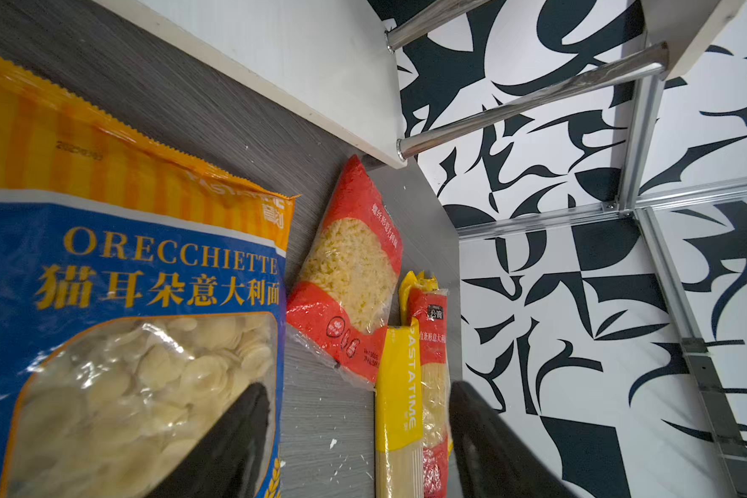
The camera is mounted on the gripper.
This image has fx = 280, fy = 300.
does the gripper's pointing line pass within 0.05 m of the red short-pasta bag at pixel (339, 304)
No.
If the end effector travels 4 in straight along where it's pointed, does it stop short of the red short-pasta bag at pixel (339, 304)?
Yes.
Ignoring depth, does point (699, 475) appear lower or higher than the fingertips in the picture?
In the picture, point (699, 475) appears lower than the fingertips.
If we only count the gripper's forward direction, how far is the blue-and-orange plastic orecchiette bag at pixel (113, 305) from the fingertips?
It's 0.037 m.
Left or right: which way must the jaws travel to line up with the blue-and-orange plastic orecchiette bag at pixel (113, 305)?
Hmm, left.
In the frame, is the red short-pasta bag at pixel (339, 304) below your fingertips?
No.
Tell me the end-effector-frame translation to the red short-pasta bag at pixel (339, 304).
It's 0.014 m left, 0.096 m down and 0.165 m forward.
